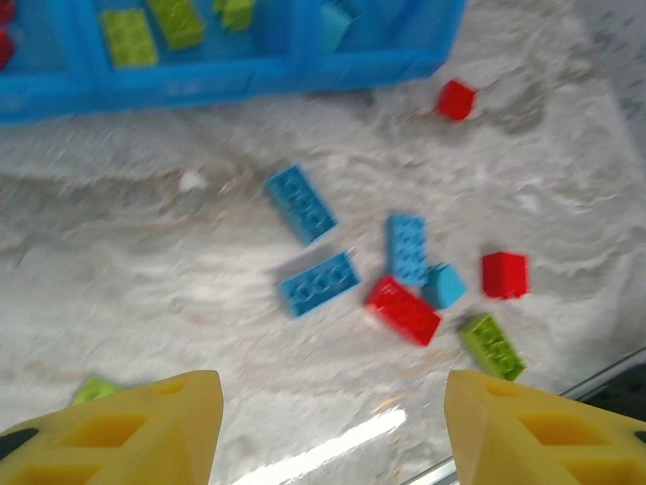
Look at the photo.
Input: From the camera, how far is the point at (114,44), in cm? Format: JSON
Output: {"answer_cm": 30.4}
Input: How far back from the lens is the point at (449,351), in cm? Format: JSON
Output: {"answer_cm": 37.3}
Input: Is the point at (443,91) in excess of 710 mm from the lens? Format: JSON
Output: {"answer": false}
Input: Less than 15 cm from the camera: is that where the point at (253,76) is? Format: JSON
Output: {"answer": false}
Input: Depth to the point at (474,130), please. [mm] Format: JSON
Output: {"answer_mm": 445}
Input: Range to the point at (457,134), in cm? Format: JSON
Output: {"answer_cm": 43.5}
